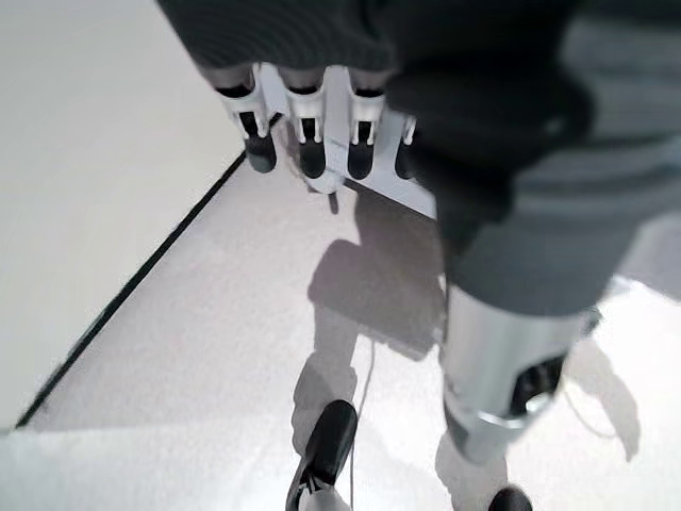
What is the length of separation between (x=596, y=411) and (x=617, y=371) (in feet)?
0.352

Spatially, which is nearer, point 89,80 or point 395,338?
point 89,80

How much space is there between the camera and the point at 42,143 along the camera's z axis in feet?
1.316

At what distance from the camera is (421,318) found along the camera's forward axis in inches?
26.83

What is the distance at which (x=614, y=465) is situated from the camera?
60.6 cm

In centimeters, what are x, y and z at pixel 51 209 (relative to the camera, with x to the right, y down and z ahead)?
(-38.8, -9.7, 45.2)

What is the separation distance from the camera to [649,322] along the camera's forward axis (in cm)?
73.1

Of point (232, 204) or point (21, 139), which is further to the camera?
point (232, 204)

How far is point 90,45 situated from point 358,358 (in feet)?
1.968

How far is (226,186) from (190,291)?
0.254m

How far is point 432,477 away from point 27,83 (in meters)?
0.779

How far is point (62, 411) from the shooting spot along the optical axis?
54.7cm

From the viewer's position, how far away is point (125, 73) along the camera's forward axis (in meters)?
0.451

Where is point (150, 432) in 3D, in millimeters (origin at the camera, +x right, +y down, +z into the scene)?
(-309, 256, 551)

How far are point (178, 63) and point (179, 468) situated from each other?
645mm

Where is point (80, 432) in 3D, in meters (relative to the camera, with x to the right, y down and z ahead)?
(-0.417, 0.250, 0.538)

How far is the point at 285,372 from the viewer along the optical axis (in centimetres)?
61.1

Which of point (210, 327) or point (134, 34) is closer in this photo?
point (134, 34)

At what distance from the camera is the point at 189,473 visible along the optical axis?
0.535 m

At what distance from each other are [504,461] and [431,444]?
0.447ft

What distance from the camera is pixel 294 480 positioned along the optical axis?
54.9 cm
